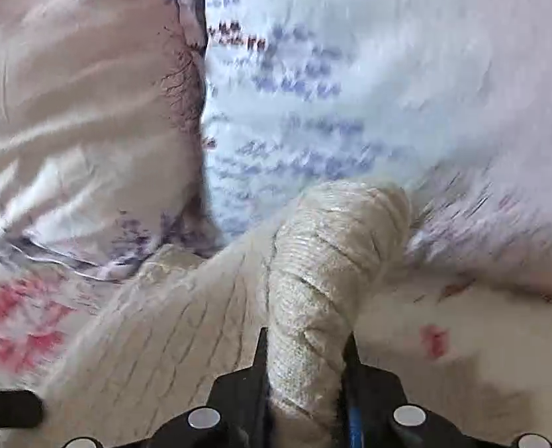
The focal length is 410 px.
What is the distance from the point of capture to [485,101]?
0.20 m

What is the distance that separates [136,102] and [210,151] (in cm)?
7.5

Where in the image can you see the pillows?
[439, 4]

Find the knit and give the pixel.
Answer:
(308, 270)

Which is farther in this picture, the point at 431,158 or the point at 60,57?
the point at 60,57

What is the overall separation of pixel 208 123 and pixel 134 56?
0.08 metres

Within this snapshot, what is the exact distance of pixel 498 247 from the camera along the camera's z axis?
244 millimetres

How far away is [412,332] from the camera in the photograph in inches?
10.19

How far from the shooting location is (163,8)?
0.28 metres

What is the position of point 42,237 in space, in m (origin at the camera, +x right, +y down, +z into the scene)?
(-0.225, 0.011, 0.343)

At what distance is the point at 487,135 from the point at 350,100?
86 millimetres

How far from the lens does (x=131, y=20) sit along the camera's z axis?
27.8cm

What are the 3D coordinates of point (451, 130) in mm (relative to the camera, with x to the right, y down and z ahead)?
(103, -56, 220)

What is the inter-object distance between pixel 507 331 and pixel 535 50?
18.7cm

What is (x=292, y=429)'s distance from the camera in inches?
3.33

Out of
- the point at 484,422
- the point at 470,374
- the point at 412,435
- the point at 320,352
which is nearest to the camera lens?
the point at 412,435

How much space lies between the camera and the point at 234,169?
11.78 inches

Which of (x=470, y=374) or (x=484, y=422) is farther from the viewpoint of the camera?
(x=470, y=374)

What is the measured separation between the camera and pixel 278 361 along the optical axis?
0.09 metres
